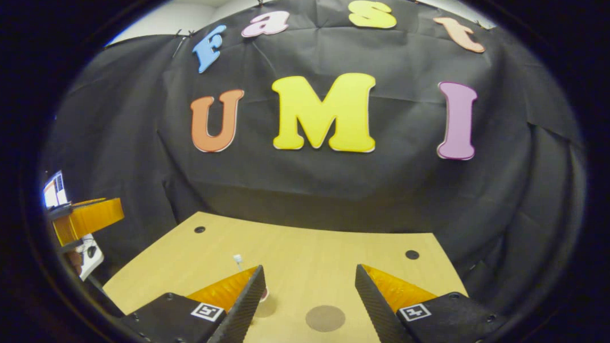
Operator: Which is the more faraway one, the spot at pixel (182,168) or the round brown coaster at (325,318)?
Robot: spot at pixel (182,168)
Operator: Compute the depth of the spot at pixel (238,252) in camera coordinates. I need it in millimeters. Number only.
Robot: 573
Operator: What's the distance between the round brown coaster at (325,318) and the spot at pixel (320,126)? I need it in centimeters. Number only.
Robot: 68.7
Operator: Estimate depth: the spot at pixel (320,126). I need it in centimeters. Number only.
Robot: 65.6
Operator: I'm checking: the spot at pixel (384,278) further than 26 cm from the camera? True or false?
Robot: false
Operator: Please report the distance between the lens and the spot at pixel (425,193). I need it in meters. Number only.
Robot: 0.573
